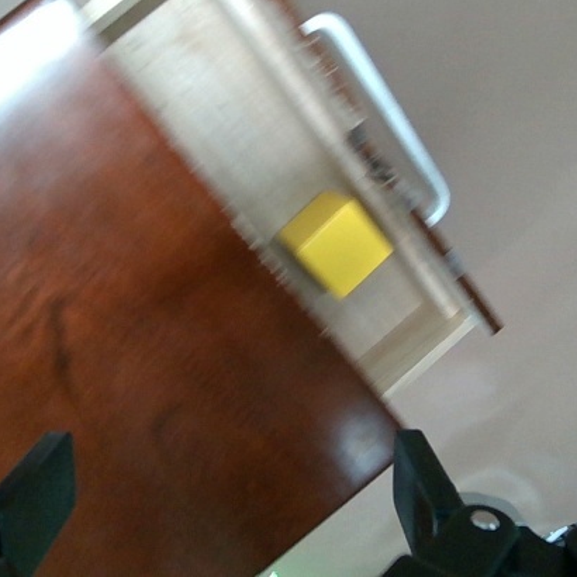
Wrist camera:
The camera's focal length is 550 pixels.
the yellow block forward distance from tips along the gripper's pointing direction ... 7.7 inches
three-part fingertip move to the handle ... right by 4.5 inches / up by 4.3 inches / forward by 9.2 inches
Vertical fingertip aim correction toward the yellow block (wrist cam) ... up
